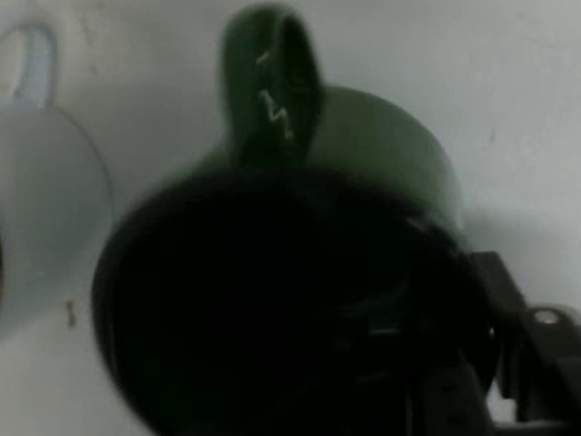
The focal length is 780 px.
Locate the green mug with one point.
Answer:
(367, 158)

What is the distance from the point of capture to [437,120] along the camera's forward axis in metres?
0.23

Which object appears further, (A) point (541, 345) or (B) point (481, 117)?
(B) point (481, 117)

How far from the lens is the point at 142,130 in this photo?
246mm

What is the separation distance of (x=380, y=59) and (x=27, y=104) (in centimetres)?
10.7

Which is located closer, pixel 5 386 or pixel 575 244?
pixel 575 244

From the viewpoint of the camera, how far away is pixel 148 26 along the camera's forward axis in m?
0.24

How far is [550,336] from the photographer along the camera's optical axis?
139 millimetres

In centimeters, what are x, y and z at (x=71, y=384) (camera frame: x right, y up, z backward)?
(-7.2, -5.5, -26.7)

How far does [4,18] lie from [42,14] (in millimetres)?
11

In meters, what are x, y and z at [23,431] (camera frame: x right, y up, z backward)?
(-0.090, -0.072, -0.274)

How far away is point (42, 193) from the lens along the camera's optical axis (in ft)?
0.69

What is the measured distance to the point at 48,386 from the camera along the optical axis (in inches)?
10.58

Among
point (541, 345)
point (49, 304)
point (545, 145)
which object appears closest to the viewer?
point (541, 345)

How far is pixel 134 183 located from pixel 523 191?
11.9 centimetres

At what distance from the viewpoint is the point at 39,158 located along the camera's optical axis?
0.22 m

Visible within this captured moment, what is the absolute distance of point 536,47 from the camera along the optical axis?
0.722 ft

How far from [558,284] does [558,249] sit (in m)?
0.01
